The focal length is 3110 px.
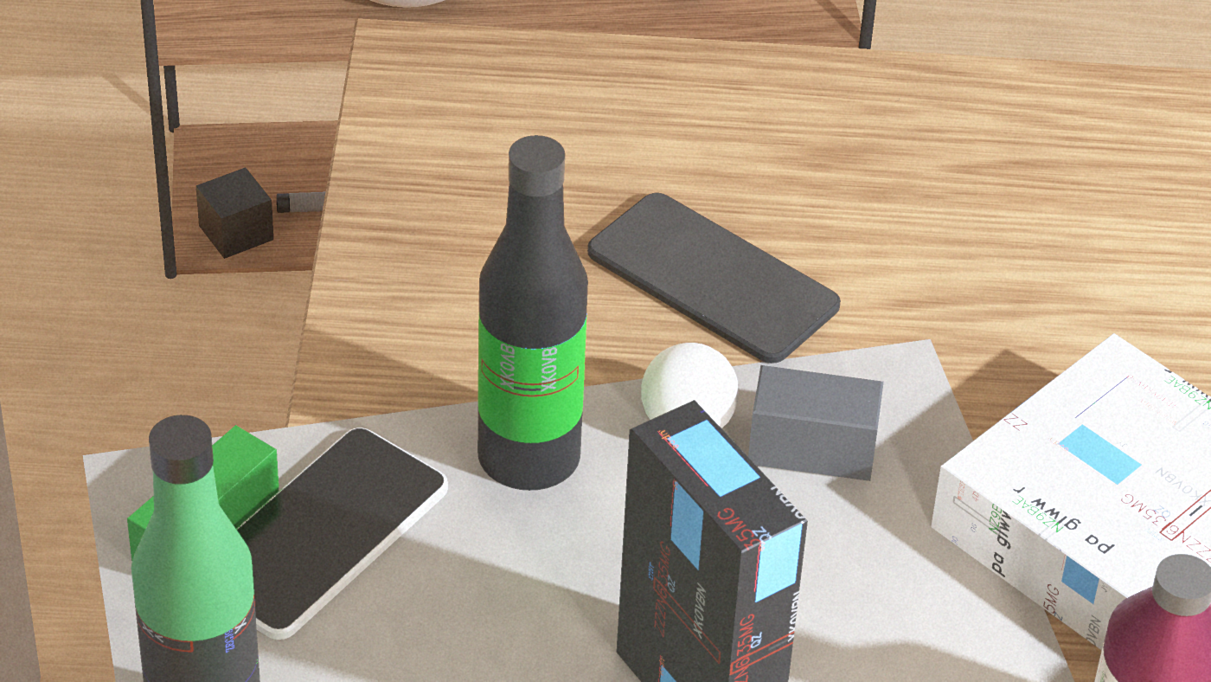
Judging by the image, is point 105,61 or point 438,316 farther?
point 105,61

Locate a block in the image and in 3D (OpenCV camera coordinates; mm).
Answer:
(815, 422), at (120, 47, 1772)

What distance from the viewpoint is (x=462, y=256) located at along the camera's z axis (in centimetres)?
192.3

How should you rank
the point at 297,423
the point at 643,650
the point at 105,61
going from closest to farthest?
the point at 643,650
the point at 297,423
the point at 105,61

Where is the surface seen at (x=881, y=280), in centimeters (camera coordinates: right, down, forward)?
(17.1, -3.7, 192.0)

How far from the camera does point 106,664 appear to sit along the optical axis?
2630 millimetres

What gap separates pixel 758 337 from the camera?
186.9 centimetres

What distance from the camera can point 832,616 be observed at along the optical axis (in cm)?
172.6

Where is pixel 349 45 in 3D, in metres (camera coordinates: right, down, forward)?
(-0.232, -0.267, 2.807)

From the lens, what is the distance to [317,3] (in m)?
2.848

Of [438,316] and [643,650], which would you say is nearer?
[643,650]

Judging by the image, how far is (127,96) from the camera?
3151mm

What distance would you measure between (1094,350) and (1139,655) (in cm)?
28.8

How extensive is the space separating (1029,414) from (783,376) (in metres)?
0.143

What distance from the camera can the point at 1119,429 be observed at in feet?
5.784

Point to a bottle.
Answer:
(532, 330)

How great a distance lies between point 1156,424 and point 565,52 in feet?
1.680

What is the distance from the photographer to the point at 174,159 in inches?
121.14

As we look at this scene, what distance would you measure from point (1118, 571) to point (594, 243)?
414 millimetres
